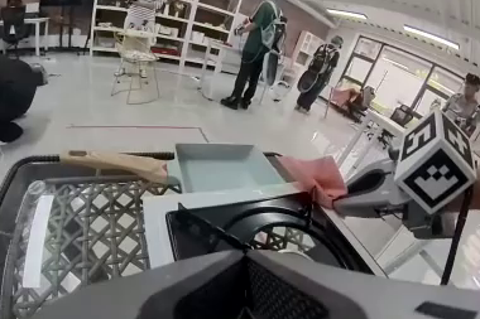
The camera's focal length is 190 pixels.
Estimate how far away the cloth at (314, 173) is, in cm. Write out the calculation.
Real size ≈ 6.8 cm
Endpoints: (300, 188), (331, 157)
Size in the image = √((331 − 300)² + (188 − 157)²) = 44 px
Depth = focal length × real size / size in the image = 190 × 6.8 / 44 = 29.4 cm
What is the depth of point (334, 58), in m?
3.233
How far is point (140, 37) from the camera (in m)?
2.167
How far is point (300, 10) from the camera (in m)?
4.575
